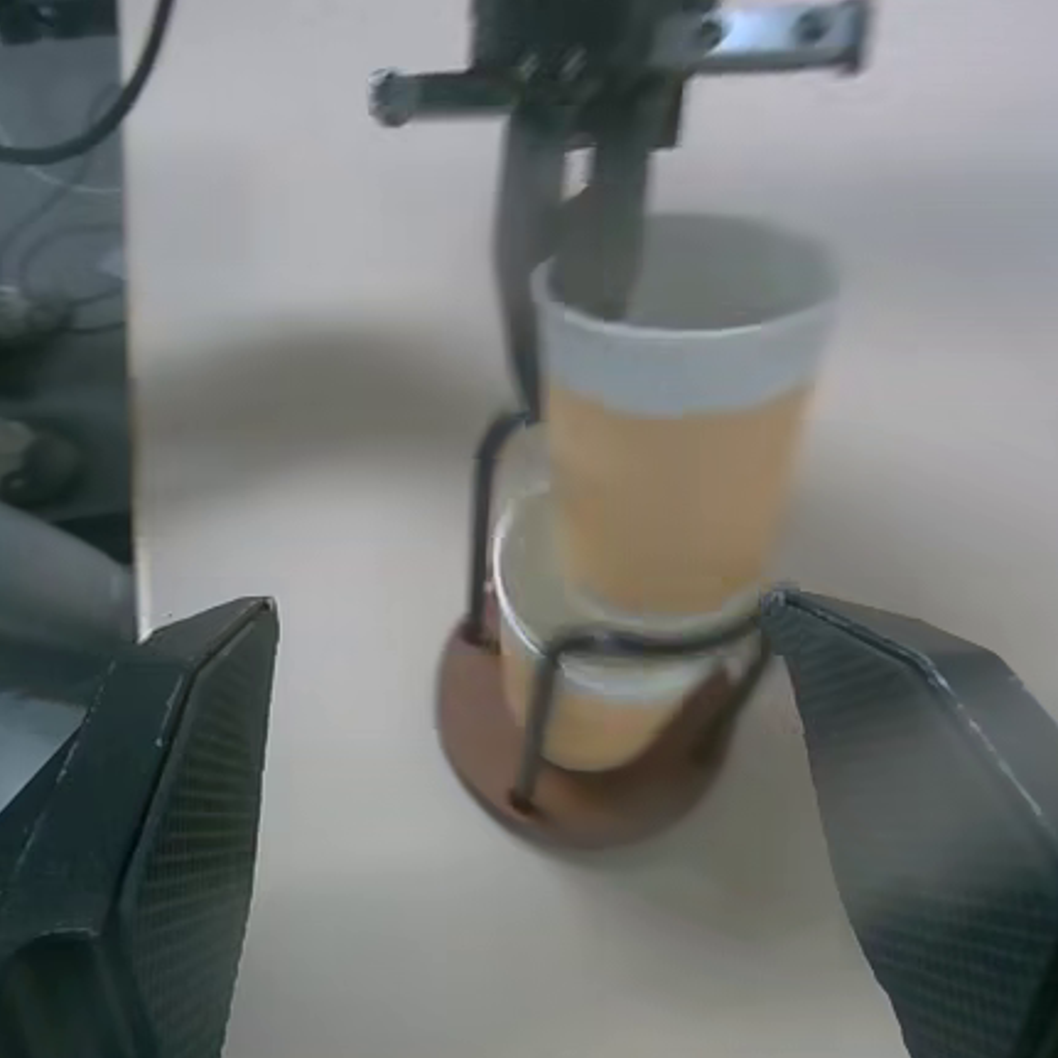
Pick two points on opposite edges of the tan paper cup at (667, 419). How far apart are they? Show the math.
Actual size ≈ 5.5 cm
Endpoints: (549, 429), (803, 409)
Size in the image = √((803 − 549)² + (429 − 409)²) = 255 px
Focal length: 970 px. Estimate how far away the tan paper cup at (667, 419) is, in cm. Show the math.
Distance = focal length × actual size ÷ size in the image = 970 × 5.5 ÷ 255 = 20.9 cm
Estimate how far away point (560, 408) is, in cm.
21.8
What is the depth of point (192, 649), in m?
0.08
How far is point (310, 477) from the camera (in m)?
0.39
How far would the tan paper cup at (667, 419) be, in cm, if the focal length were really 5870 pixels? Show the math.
Distance = focal length × actual size ÷ size in the image = 5870 × 5.5 ÷ 255 = 126.6 cm
